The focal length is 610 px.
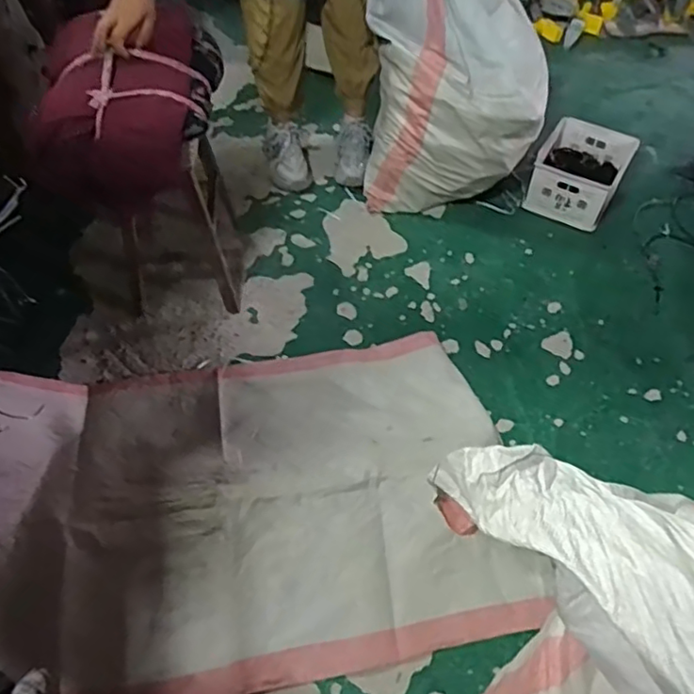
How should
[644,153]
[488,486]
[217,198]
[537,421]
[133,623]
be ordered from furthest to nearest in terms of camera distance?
[644,153]
[217,198]
[537,421]
[133,623]
[488,486]

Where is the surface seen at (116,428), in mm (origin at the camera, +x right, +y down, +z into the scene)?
(-478, 172, 1254)

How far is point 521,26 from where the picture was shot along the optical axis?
55.99 inches

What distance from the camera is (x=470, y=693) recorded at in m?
0.984

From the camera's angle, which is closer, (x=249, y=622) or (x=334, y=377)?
(x=249, y=622)

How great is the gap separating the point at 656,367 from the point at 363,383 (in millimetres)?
688

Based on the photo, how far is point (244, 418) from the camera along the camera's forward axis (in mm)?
1289

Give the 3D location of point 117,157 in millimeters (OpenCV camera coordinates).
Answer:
(-406, -332, 1099)

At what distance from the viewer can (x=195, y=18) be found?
6.930 feet

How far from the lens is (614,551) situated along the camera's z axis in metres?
0.495

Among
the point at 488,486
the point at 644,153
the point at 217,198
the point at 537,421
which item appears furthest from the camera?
the point at 644,153

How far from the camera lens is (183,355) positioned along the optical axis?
4.581ft

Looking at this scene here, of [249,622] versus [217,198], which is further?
[217,198]

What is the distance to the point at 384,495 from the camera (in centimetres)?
117.2

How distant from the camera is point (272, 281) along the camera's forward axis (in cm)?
151.4

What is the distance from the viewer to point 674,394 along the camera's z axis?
135.6 centimetres

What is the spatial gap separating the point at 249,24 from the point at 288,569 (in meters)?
1.240

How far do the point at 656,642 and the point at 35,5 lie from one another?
192.5 centimetres

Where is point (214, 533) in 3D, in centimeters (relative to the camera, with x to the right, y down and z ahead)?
(-25.4, 35.9, 114.4)

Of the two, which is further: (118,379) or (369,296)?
(369,296)

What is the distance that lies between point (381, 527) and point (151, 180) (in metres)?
0.789

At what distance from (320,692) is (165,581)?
13.43 inches

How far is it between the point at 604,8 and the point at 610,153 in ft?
3.040
